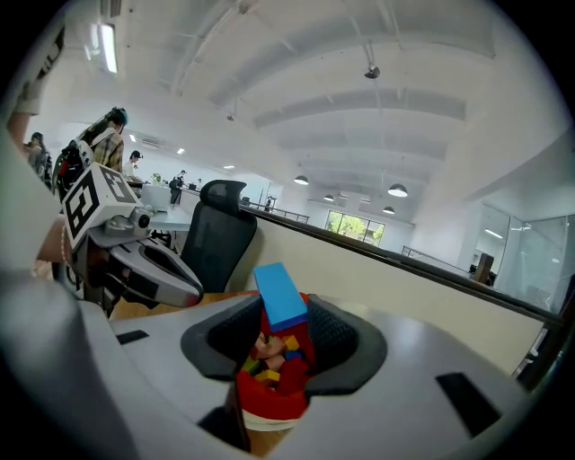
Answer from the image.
From the camera's viewpoint, the farther of the blue block at pixel (280, 294) and the spot at pixel (308, 110) is the spot at pixel (308, 110).
Between the spot at pixel (215, 126) and the spot at pixel (317, 305), the one that lies farther from the camera is the spot at pixel (215, 126).
The camera sees the spot at pixel (337, 137) at a depth of 3.45 m.
The scene depth at the spot at pixel (317, 128) is 3.35 m.
